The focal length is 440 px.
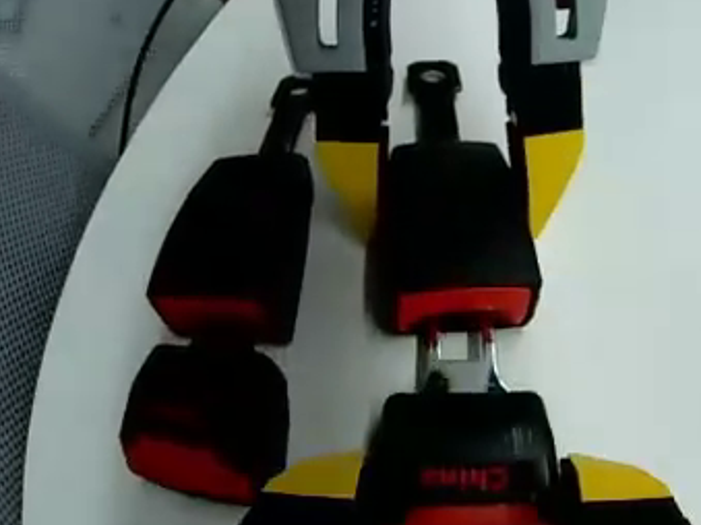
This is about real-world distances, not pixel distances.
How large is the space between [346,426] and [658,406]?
0.378ft

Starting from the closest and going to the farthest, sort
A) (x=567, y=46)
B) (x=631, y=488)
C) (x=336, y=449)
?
1. (x=631, y=488)
2. (x=567, y=46)
3. (x=336, y=449)

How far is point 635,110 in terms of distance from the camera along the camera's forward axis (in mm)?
205

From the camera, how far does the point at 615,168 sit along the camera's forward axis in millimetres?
185

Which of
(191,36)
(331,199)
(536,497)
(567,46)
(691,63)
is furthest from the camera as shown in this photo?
(191,36)

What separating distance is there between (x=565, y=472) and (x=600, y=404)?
50 millimetres

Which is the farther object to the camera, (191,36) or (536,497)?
(191,36)

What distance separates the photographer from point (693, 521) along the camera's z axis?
0.331 feet

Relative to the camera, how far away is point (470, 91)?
0.738 feet

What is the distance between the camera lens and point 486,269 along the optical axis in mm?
135

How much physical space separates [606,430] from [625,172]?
12.9 cm

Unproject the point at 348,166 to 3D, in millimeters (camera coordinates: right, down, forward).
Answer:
(-1, -34, 152)

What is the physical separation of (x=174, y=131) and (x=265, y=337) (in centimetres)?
15.6

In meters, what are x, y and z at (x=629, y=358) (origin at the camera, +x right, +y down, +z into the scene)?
(0.103, 0.038, 0.138)

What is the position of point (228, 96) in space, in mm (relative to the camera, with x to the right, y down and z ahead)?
(-79, -99, 250)

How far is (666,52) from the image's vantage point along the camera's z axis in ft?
0.775

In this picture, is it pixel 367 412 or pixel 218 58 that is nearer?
pixel 367 412

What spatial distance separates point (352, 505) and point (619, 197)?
0.177 metres

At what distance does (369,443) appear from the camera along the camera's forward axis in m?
0.140

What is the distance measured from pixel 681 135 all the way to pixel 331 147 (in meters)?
0.202

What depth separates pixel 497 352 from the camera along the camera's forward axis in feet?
0.491

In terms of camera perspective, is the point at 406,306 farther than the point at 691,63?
No

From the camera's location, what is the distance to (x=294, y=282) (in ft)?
0.507
